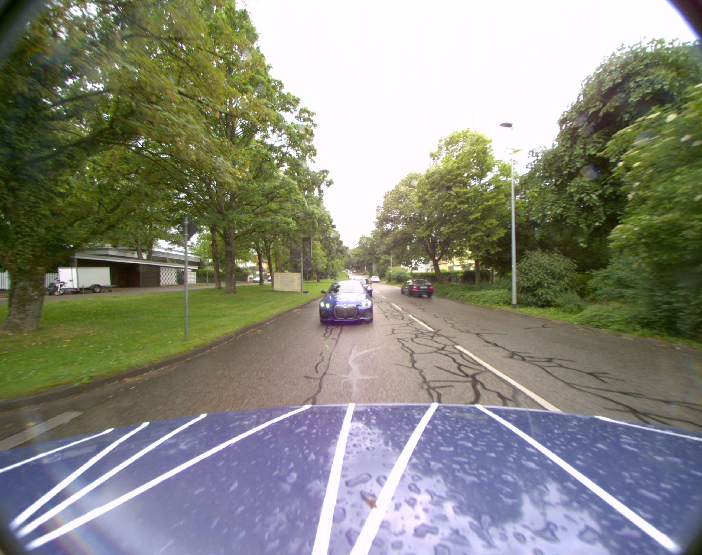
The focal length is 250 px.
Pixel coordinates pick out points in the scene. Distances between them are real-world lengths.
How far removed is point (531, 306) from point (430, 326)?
6873 millimetres

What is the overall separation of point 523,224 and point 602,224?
4414 millimetres

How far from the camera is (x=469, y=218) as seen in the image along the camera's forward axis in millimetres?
14387

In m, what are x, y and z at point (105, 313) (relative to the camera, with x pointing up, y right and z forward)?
(-1.32, -9.95, 9.93)

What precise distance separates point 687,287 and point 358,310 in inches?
321

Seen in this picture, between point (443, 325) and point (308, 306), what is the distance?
907cm

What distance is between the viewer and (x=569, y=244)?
1708 centimetres

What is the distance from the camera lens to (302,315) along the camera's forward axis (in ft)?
38.8

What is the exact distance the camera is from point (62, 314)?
30.6 ft

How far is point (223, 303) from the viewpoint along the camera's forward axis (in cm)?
1382

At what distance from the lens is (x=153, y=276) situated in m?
32.4

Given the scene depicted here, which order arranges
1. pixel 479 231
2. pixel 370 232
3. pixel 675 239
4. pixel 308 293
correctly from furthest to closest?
pixel 370 232 → pixel 308 293 → pixel 479 231 → pixel 675 239

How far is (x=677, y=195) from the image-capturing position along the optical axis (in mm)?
4823

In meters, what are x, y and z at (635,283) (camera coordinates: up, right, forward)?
(-0.09, 8.47, 7.39)

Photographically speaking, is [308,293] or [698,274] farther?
[308,293]

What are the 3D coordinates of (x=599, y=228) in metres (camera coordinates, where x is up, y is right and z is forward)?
(2.63, 12.68, 12.63)

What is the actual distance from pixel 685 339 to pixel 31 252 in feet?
50.8

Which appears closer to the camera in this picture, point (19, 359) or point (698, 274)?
point (19, 359)

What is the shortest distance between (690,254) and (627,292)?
337 cm

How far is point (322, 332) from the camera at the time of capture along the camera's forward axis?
308 inches

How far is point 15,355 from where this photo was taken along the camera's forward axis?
5054 mm

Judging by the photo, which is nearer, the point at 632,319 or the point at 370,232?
the point at 632,319

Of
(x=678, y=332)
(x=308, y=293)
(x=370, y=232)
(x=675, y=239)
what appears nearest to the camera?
(x=675, y=239)
